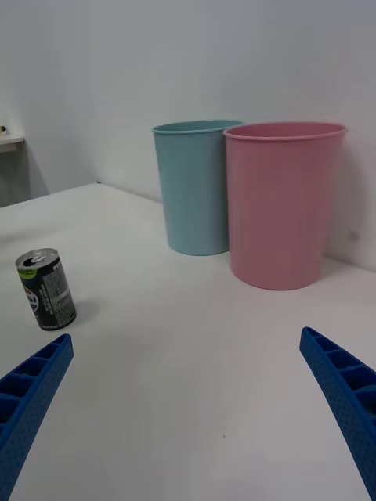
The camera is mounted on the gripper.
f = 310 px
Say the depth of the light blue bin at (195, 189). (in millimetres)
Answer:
517 millimetres
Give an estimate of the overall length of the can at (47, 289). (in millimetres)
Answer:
112 millimetres
